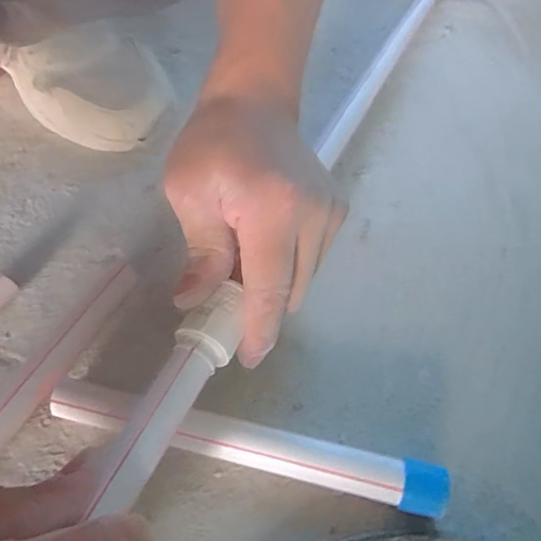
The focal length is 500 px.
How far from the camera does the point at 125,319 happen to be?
0.310 meters

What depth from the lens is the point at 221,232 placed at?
0.246m

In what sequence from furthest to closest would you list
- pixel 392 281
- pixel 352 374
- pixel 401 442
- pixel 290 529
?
pixel 392 281
pixel 352 374
pixel 401 442
pixel 290 529

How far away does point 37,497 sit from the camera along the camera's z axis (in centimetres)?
17.7

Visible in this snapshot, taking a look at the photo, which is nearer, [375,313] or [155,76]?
[375,313]

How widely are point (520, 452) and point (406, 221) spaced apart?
0.563ft

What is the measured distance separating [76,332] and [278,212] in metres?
0.138

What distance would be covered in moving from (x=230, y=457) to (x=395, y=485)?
0.078 metres

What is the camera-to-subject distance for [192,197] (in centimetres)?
23.6

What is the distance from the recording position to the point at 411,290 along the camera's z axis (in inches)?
12.85

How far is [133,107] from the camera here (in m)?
0.399

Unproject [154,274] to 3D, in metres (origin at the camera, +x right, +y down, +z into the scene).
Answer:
(-0.077, 0.003, 0.331)

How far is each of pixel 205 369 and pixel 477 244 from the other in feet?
0.738

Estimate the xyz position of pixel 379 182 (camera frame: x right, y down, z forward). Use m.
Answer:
(0.084, -0.068, 0.387)

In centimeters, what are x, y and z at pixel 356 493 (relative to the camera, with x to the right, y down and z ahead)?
(4.1, 10.6, 23.7)

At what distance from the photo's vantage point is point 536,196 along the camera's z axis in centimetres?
38.9

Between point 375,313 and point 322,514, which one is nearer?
point 322,514

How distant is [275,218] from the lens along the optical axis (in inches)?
8.79

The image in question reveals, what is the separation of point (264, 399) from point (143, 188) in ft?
0.651

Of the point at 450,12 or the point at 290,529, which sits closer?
the point at 290,529

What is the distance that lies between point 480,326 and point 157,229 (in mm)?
225

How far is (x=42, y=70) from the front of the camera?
0.395m

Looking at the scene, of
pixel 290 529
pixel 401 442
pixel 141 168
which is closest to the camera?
pixel 290 529
